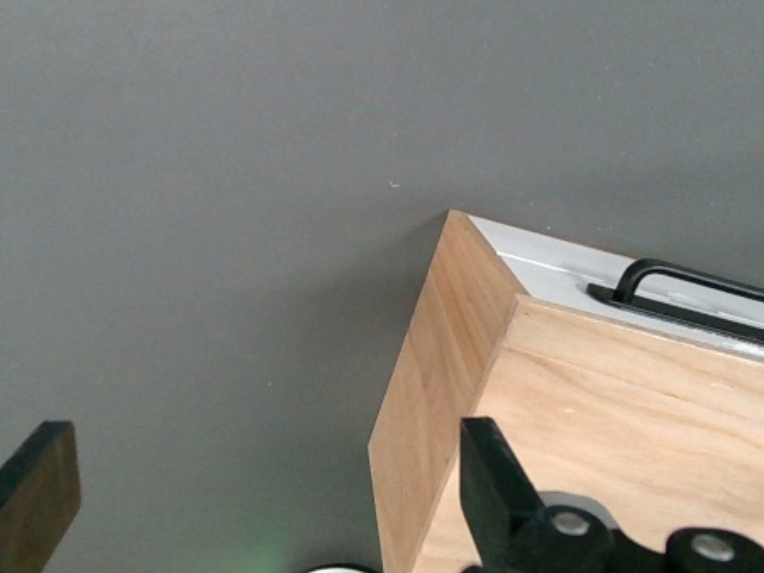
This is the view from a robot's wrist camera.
distance left right from fingers to the black bar handle at <642, 267>, in centimetres? Count right as positive.
23.1
Gripper-frame vertical error to the black bar handle at <642, 267>, in centimetres? Use signs: + is down.
-0.3
how far in front of the tool tip is the black bar handle at <642, 267>, along the approach
(in centimetres)
27.4
